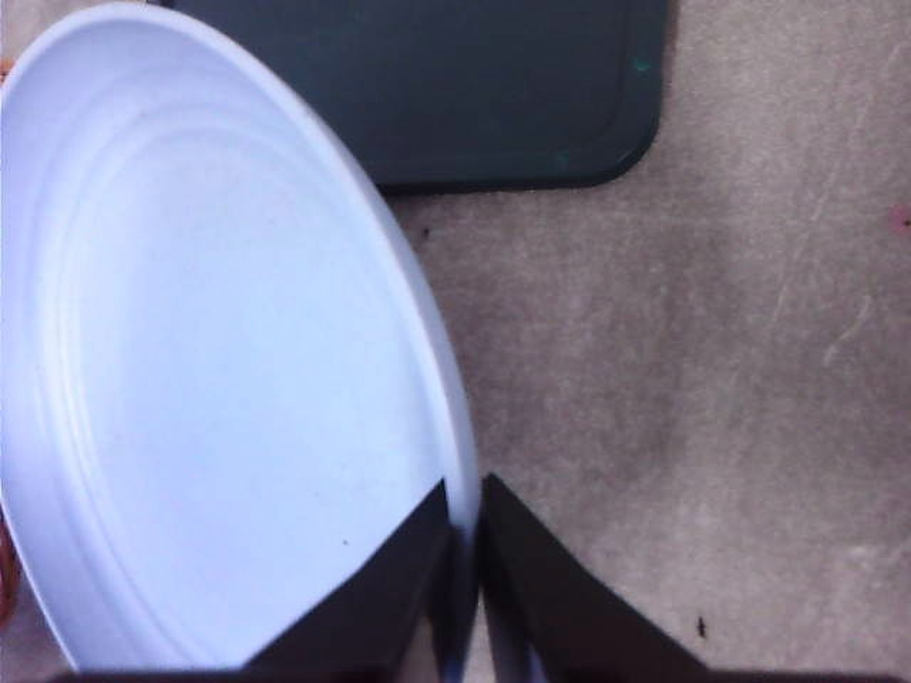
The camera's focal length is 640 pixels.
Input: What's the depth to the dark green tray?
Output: about 256 mm
